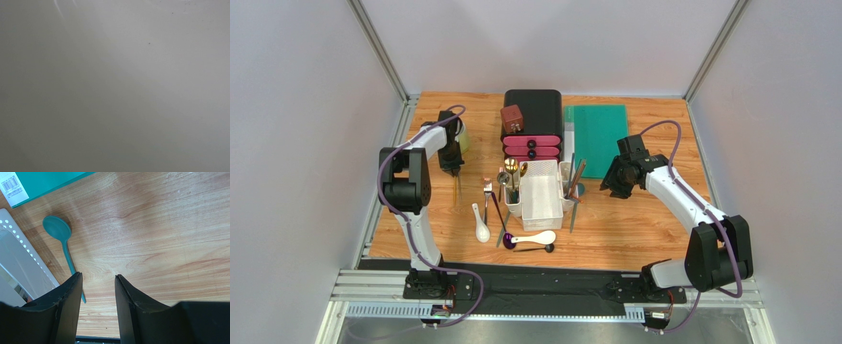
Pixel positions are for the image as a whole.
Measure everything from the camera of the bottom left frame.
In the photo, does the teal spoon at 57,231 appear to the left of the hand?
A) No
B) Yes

B) Yes

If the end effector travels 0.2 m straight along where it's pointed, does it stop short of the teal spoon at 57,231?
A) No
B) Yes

A) No

